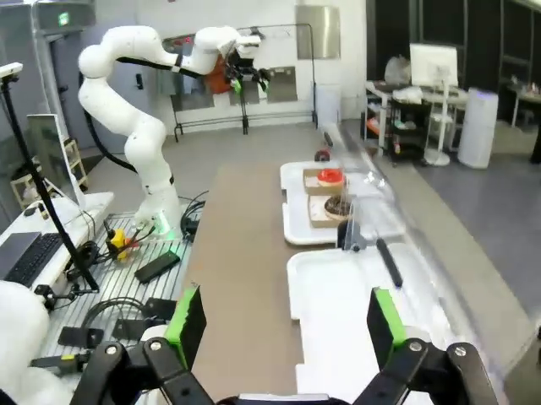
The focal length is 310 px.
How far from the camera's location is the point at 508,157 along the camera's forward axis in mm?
3154

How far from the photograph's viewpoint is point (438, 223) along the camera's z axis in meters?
2.213

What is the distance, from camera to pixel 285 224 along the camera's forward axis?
0.784 metres

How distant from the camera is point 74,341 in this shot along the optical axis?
66.2 centimetres

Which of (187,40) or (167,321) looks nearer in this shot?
(167,321)

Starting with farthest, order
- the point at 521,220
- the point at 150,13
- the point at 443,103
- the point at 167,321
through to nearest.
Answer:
1. the point at 150,13
2. the point at 443,103
3. the point at 521,220
4. the point at 167,321

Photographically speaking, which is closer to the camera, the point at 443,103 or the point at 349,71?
the point at 443,103

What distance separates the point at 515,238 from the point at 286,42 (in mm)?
3576

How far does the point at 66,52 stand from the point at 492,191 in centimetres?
571.9

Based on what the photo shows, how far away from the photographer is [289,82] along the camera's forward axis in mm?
4060

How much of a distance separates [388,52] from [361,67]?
46.5 cm

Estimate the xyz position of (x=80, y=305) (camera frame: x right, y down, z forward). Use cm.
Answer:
(-59.6, 29.7, 77.9)

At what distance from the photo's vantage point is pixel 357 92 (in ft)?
13.551

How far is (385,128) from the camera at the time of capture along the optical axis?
3108 millimetres

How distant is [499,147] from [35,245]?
489.2cm

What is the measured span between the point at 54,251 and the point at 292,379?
0.952 m

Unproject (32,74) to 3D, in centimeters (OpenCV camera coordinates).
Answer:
(-327.9, -182.6, 291.7)

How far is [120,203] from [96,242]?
1.895 meters

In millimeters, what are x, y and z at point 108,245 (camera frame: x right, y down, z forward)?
(-566, 122, 936)

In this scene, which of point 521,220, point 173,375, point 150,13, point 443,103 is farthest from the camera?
point 150,13

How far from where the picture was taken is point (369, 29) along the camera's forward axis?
11.654 ft

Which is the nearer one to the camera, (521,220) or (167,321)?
(167,321)

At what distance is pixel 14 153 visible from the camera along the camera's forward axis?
2482mm
